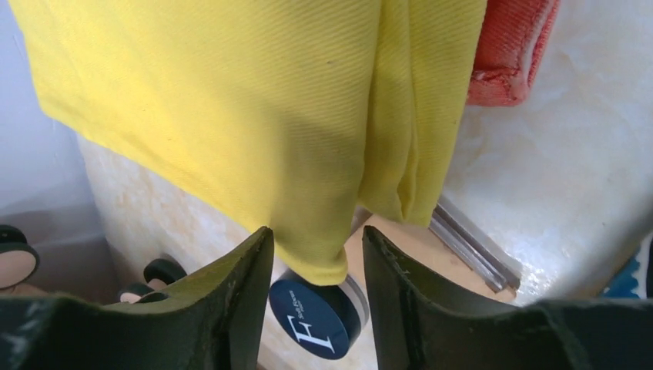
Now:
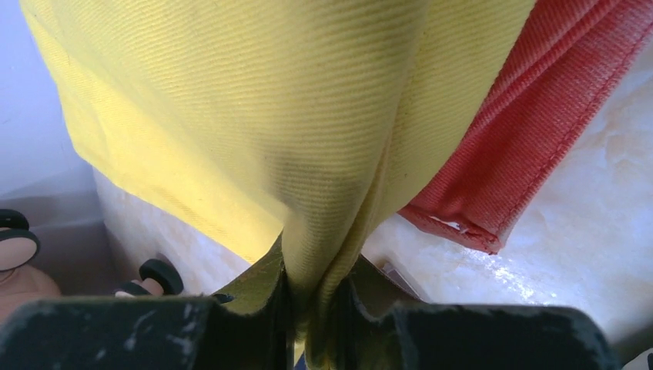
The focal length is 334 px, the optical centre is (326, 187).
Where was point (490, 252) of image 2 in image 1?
[513, 101]
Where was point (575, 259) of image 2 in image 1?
[612, 96]
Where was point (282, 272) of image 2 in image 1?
on the gripper
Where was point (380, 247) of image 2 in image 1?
hidden
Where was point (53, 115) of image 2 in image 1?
[44, 121]
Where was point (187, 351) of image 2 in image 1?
on the gripper
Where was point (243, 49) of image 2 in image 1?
out of view
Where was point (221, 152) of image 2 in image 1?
[208, 32]
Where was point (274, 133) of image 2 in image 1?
out of view
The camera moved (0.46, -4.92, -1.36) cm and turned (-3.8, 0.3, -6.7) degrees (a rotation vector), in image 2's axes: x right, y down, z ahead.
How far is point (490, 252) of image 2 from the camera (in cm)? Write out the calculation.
Match in image 1: (513, 101)
Lens distortion: small
With the camera's turn undone = (513, 101) rotated by (3.8, -0.3, 6.7) degrees = (524, 100)
Disparity in y = 100 - 252 = -152 px
Pixels from centre = 100 - 187 = -87 px
Depth = (focal length * move down - pixels from centre * move ahead) / disparity = (334 * (-4.92) - (-87) * (-1.36)) / (-152) = (-1643.28 - 118.32) / (-152) = -1761.6 / (-152) = 11.6 cm
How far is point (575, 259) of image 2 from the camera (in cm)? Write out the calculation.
Match in image 1: (612, 96)
Lens distortion: small
With the camera's turn undone = (612, 96) rotated by (3.8, -0.3, 6.7) degrees = (624, 107)
Disparity in y = 107 - 259 = -152 px
Pixels from centre = 107 - 187 = -80 px
Depth = (focal length * move down - pixels from centre * move ahead) / disparity = (334 * (-4.92) - (-80) * (-1.36)) / (-152) = (-1643.28 - 108.8) / (-152) = -1752.08 / (-152) = 11.5 cm
